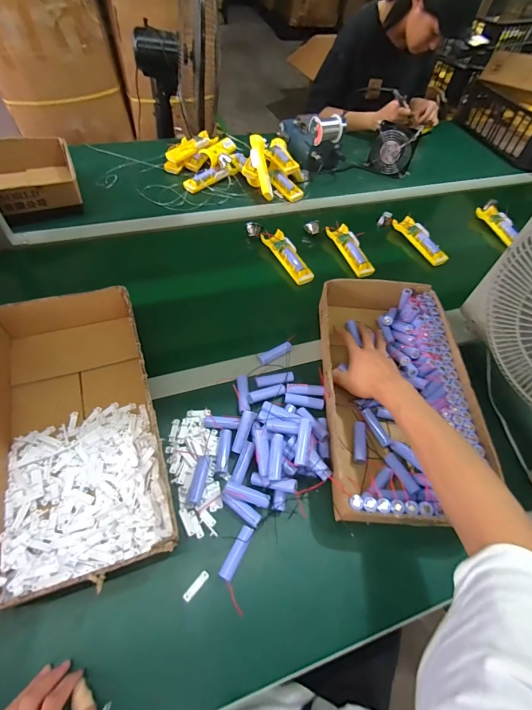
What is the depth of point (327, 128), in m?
0.934
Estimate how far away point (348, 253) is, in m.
0.803
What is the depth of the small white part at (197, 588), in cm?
44.5
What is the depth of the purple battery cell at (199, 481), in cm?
50.1
